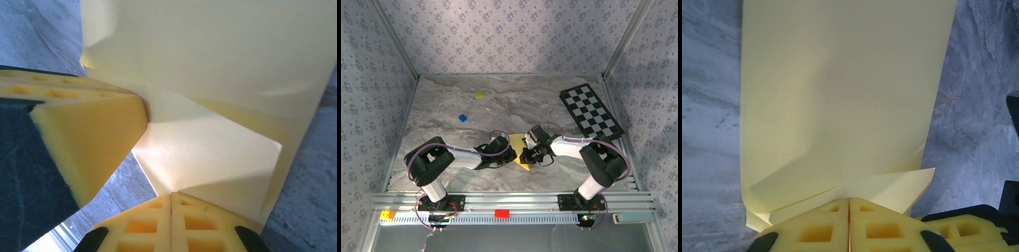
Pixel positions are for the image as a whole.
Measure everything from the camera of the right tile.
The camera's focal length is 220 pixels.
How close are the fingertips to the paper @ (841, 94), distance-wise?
About 4.9 centimeters.
